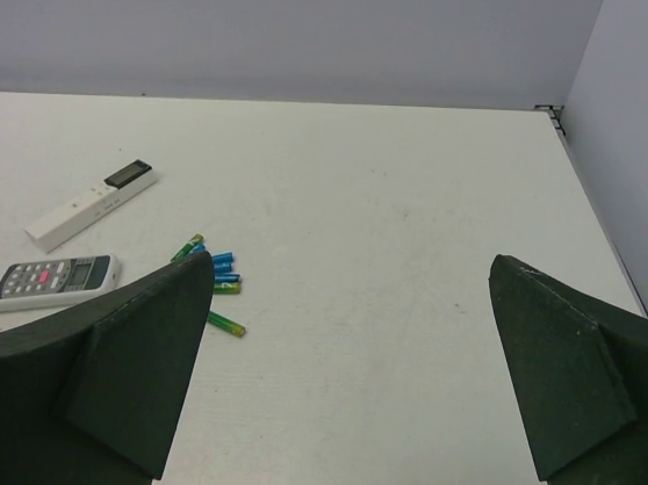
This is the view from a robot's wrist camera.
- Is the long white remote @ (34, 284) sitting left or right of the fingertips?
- left
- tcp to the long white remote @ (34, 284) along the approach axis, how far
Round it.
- 15 centimetres
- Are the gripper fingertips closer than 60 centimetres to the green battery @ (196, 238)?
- yes
